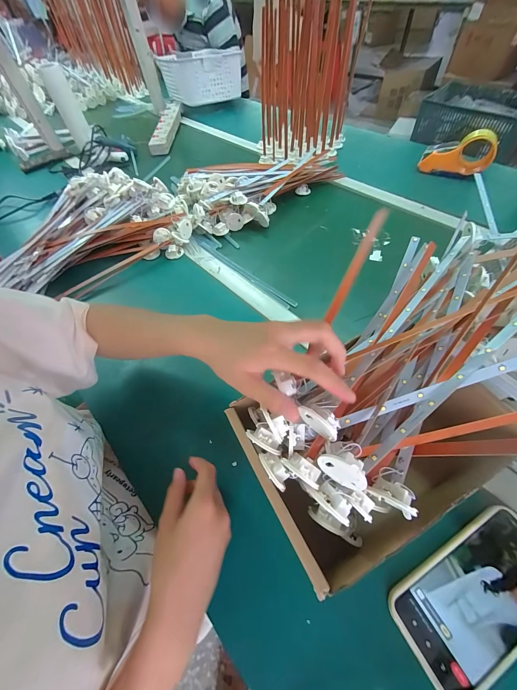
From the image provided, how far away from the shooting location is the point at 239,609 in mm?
268

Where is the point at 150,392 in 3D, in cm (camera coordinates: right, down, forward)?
(-16.3, 7.2, 40.8)

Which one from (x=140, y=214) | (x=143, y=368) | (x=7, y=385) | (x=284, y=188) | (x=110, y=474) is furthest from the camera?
(x=284, y=188)

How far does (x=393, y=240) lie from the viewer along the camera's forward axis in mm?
569

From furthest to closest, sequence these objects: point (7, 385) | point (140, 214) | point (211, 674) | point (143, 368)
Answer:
point (211, 674), point (140, 214), point (143, 368), point (7, 385)

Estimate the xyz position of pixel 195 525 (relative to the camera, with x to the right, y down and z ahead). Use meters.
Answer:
(-0.057, 0.162, 0.243)

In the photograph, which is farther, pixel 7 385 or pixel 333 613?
pixel 333 613

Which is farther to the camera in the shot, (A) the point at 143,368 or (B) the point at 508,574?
(A) the point at 143,368

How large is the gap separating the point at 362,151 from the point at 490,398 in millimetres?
828

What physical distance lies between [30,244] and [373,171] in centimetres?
86.2

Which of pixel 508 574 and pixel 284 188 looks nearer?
pixel 508 574

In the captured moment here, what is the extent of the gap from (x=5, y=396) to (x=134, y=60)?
5.704 feet

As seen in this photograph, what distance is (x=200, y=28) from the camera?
1237 millimetres

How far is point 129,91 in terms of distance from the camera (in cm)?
122.6

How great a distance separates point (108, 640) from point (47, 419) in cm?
18.1

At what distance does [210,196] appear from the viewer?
611 mm

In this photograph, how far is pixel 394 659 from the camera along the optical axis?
232 millimetres

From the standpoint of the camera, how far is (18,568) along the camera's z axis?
16.8cm

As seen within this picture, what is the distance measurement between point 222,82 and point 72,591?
1423 mm

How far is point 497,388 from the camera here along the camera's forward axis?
0.867 ft

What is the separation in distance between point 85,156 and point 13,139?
25.0cm

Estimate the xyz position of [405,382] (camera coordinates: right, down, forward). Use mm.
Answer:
(151, 38, 278)

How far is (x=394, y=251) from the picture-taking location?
550 millimetres
